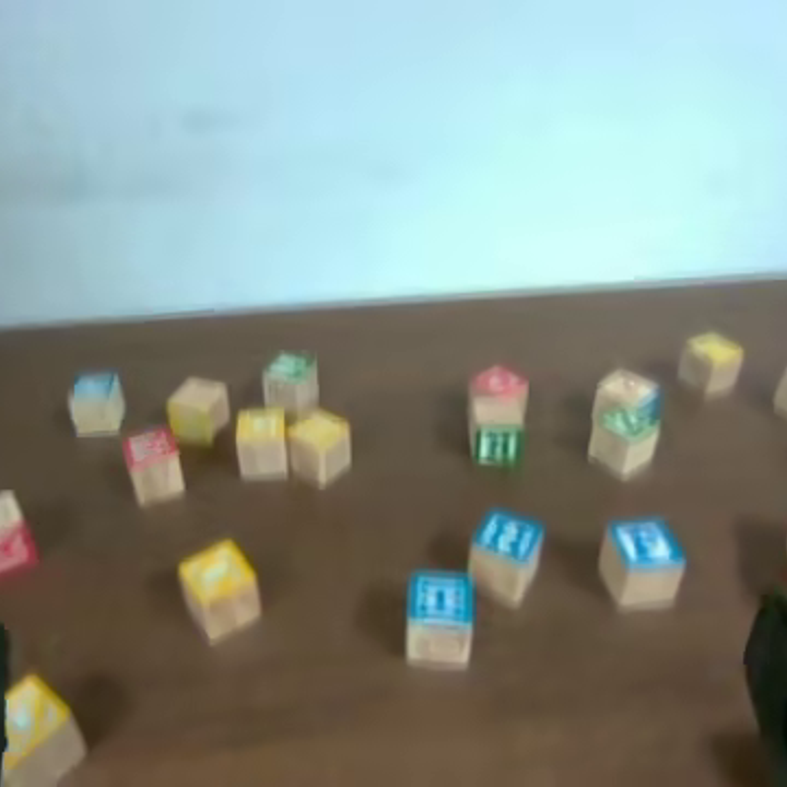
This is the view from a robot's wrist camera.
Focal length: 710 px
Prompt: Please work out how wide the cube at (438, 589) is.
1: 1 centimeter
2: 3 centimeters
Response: 2

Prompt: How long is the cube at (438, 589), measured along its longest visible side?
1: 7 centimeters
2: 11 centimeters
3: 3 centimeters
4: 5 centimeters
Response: 4

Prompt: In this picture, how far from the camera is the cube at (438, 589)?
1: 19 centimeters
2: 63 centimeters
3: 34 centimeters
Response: 3

